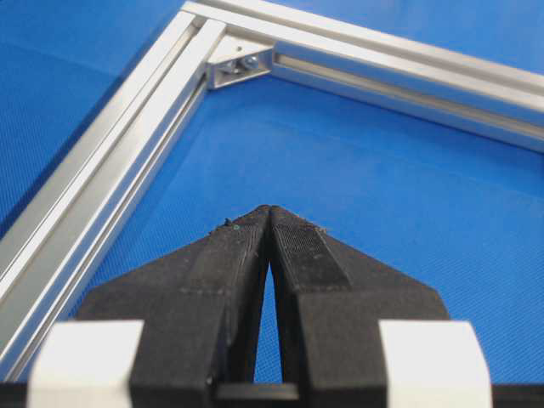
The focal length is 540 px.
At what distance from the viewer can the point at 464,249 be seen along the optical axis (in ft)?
0.843

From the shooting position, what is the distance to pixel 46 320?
0.672 ft

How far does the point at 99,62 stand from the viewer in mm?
317

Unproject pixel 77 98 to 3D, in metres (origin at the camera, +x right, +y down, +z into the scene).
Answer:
(-0.102, -0.056, 0.298)

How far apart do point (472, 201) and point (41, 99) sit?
0.772 feet

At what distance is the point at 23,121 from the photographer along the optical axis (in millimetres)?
285

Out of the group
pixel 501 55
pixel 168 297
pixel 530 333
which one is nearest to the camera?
pixel 168 297

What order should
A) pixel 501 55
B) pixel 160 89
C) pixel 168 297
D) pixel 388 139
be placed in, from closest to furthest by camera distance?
pixel 168 297 → pixel 160 89 → pixel 388 139 → pixel 501 55

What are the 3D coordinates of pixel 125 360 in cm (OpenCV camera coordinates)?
(-1.6, 1.9, 6.4)

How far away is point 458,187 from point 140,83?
0.558 ft

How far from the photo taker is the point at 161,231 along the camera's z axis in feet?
0.821

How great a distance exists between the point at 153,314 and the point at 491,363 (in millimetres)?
194

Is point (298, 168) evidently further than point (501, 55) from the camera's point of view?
No

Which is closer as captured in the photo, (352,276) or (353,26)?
(352,276)

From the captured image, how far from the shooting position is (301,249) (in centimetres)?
10.4

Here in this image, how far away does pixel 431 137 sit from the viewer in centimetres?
30.0

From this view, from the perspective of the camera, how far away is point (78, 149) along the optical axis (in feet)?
0.782

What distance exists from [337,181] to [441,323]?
0.686 ft

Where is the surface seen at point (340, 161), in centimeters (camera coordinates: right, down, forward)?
(4.1, -2.1, 28.4)

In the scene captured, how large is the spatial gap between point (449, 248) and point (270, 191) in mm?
90

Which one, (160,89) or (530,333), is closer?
(530,333)

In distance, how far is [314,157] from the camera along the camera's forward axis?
28.5 cm

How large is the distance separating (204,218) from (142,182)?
3.4cm
